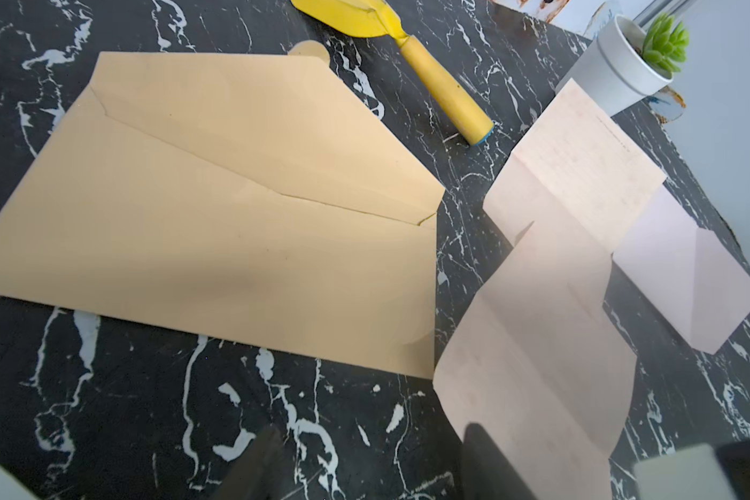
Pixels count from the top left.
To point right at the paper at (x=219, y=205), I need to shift 8.4 cm left and 1.6 cm up.
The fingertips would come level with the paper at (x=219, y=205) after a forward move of 12.1 cm.
